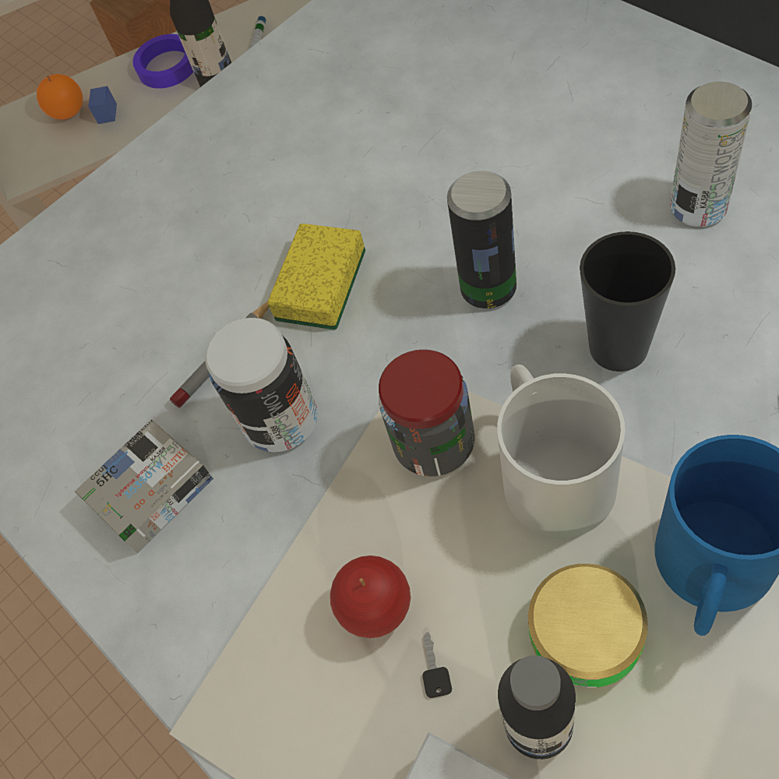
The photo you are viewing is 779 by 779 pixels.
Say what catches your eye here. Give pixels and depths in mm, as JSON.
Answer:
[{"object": "can", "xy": [588, 623], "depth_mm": 664}]

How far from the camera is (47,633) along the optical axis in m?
1.65

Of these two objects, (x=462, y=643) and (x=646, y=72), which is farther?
(x=646, y=72)

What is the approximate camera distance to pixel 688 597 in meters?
0.69

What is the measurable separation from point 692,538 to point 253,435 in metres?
0.37

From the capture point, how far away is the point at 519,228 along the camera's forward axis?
2.968ft

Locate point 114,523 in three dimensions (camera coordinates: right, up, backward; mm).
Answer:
(-231, -112, -775)

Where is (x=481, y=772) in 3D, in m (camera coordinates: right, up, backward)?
(0.061, -0.254, -0.613)

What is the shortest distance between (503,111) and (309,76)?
236 mm

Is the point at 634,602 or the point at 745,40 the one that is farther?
the point at 745,40

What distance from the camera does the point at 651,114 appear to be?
37.58 inches

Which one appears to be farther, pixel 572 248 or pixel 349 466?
pixel 572 248

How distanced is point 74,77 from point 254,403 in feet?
3.39

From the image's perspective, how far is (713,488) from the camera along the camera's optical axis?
0.71 m

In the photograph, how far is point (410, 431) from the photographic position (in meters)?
0.71

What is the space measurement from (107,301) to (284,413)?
0.29m

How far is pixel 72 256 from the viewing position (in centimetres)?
97.8

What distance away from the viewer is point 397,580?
68.9 cm
